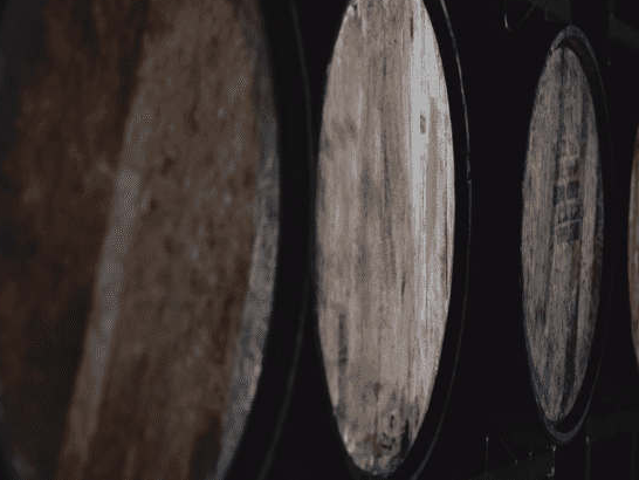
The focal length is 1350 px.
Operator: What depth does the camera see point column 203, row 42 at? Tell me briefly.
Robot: Close to 1.15 m.
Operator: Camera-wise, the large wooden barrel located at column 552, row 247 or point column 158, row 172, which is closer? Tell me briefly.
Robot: It's point column 158, row 172.
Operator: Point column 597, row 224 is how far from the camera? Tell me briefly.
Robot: About 1.89 m.
